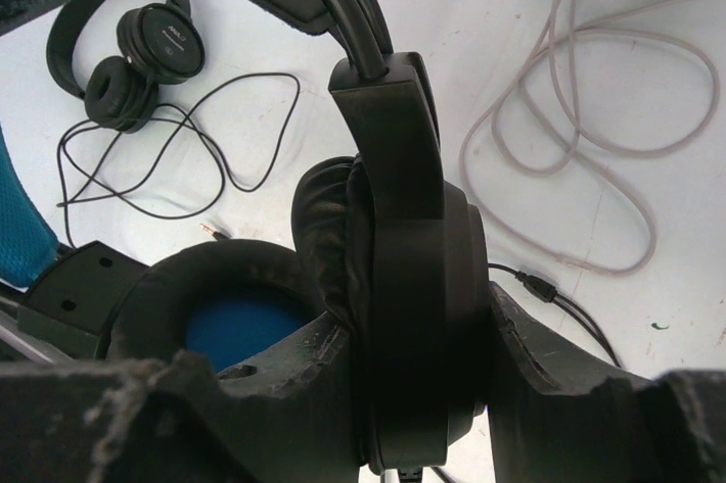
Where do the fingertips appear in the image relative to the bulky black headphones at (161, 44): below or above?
The fingertips appear below the bulky black headphones at (161, 44) in the image.
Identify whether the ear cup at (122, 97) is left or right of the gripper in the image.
Left!
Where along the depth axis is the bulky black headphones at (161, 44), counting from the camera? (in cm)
The bulky black headphones at (161, 44) sits about 39.5 cm away.
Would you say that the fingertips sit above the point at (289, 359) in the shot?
Yes.
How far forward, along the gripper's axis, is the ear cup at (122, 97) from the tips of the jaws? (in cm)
It's 27.0 cm.
